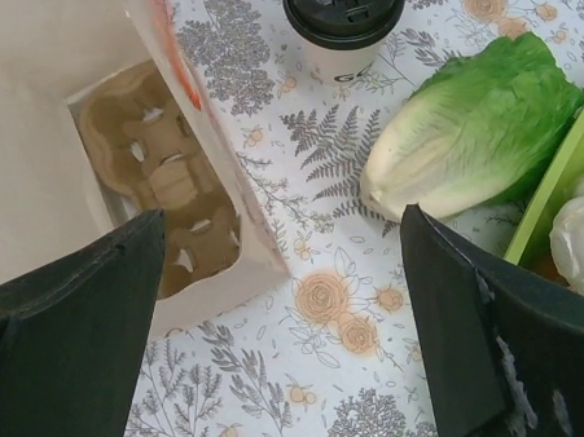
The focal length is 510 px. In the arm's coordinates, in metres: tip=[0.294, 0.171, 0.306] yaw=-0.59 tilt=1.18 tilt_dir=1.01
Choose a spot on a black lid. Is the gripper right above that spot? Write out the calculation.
Black lid: at (343, 1)
Spot straight below the gripper: (310, 281)
Gap right in the image ≈ 0.029 m
Gap up in the image ≈ 0.187 m
Image right, in the arm's axes = (cos(yaw), sin(yaw)) = (cos(-0.59), sin(-0.59)) = (0.831, -0.556)
Image up, in the arm's axes = (-sin(yaw), cos(yaw)) = (0.556, 0.831)
Move = gap right · image right + gap up · image up = 0.029 · (0.831, -0.556) + 0.187 · (0.556, 0.831) = (0.128, 0.139) m
Goal = tip + move = (0.294, 0.171) + (0.128, 0.139) = (0.422, 0.310) m
Distance to move = √(0.128² + 0.139²) = 0.189 m
Lined up (within 0.02 m)? 0.189 ≥ 0.02, so no
